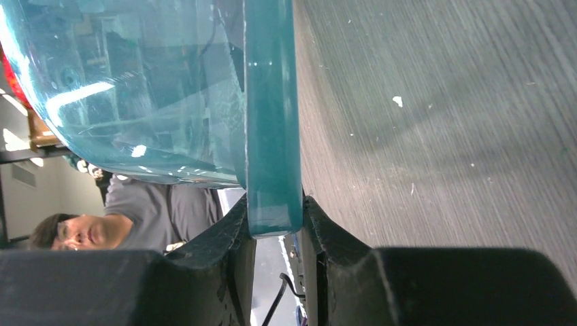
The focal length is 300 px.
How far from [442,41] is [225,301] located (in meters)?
0.183

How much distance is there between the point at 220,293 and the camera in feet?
0.200

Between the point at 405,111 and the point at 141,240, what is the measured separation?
3.780 feet

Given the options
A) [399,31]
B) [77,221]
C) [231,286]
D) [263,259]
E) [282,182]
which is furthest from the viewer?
[77,221]

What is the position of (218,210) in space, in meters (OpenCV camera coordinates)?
(-0.262, 0.175, 1.164)

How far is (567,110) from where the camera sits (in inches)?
5.01

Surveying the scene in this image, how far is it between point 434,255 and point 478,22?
0.553 ft

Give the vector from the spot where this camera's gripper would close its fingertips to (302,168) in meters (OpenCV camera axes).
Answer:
(0.025, -0.015, 0.221)

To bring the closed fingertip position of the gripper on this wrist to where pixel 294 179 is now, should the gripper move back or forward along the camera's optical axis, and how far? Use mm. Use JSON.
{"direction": "back", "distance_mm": 41}

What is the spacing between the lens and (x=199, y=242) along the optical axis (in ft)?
0.284

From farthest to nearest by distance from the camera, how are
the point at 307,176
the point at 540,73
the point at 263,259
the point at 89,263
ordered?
the point at 263,259
the point at 307,176
the point at 540,73
the point at 89,263

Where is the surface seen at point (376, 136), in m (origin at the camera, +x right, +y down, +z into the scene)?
(0.074, -0.025, 0.238)

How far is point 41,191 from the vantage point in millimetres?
3624

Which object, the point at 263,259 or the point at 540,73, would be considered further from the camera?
the point at 263,259

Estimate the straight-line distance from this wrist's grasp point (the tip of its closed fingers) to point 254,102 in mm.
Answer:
61

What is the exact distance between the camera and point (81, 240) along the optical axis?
3.353ft

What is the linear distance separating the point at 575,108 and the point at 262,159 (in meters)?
0.136

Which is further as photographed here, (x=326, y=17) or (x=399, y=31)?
(x=326, y=17)

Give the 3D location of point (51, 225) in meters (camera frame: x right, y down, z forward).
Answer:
(-0.810, 0.206, 1.009)

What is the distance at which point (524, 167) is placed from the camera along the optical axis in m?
0.146

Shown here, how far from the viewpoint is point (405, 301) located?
1.26 inches

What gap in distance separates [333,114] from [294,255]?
9.37 inches

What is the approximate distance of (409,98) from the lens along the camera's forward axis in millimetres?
202

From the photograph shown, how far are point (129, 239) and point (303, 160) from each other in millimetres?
1007

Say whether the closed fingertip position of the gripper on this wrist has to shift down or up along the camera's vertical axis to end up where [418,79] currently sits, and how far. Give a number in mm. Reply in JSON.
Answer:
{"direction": "up", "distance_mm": 75}

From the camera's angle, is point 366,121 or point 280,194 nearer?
point 280,194

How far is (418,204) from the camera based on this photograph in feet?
0.698
